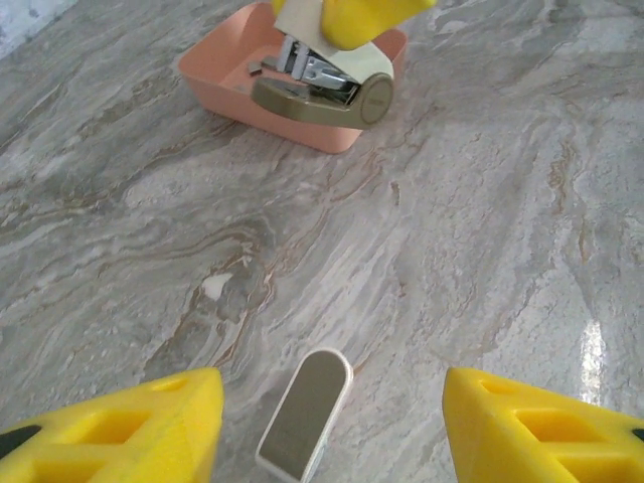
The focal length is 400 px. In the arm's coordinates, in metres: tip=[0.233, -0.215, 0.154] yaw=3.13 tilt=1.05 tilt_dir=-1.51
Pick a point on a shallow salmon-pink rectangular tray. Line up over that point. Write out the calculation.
Shallow salmon-pink rectangular tray: pixel (213, 67)
Where the gripper would land: (366, 457)
Gap right in the picture: about -0.133 m
Gap up in the picture: about 0.336 m
Picture right, in the arm's axes = (cos(yaw), sin(yaw)) = (cos(3.13), sin(3.13)) = (-1.000, 0.012)
Picture up, in the arm's axes = (-sin(yaw), cos(yaw)) = (-0.012, -1.000)
Move = gap right * picture right + gap up * picture up = -0.133 * (-1.000, 0.012) + 0.336 * (-0.012, -1.000) = (0.129, -0.338) m
Target = tip + move = (0.233, -0.215) + (0.129, -0.338) = (0.362, -0.553) m
Distance to move = sqrt(0.129^2 + (-0.338)^2) = 0.362 m
Lined up before moving (within 0.02 m)? 0.362 >= 0.02, so no
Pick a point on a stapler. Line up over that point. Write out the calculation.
Stapler: pixel (338, 86)
Where the gripper would land: (366, 457)
Gap right in the picture: about 0.002 m
Gap up in the picture: about 0.120 m
Picture right, in the arm's axes = (cos(yaw), sin(yaw)) = (cos(3.13), sin(3.13)) = (-1.000, 0.012)
Picture up, in the arm's axes = (-sin(yaw), cos(yaw)) = (-0.012, -1.000)
Move = gap right * picture right + gap up * picture up = 0.002 * (-1.000, 0.012) + 0.120 * (-0.012, -1.000) = (-0.003, -0.120) m
Target = tip + move = (0.233, -0.215) + (-0.003, -0.120) = (0.230, -0.335) m
Distance to move = sqrt((-0.003)^2 + (-0.120)^2) = 0.120 m
Lined up before moving (within 0.02 m)? 0.120 >= 0.02, so no
